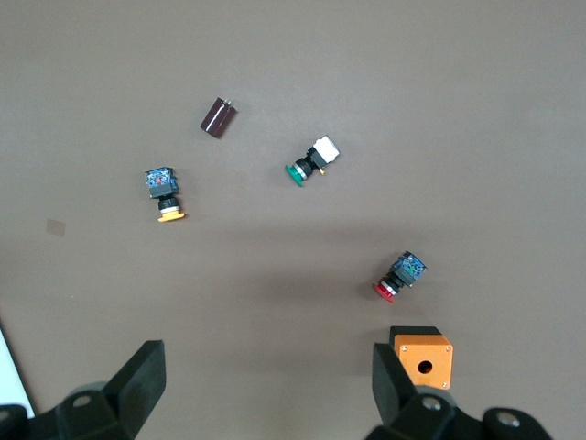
(1) Compute the depth of pixel (302, 38) in camera coordinates.
Solution: 51.2 cm.
(2) is pixel (168, 225) closer than 130 cm to the camera
Answer yes or no.
Solution: Yes.
(3) Need depth of pixel (403, 401) from the camera.
Solution: 11.3 cm.
(4) Give the depth of pixel (23, 118) relative to the camera.
Solution: 54.0 cm.
(5) what is distance of pixel (279, 20) to the camera
Solution: 50.9 cm.
(6) Checking: how far is pixel (23, 118) from pixel (436, 174)?
Solution: 63.8 cm.
(7) Let me know the depth of pixel (509, 302).
Solution: 56.3 cm.
(8) Range to pixel (436, 174)?
Solution: 53.6 cm.
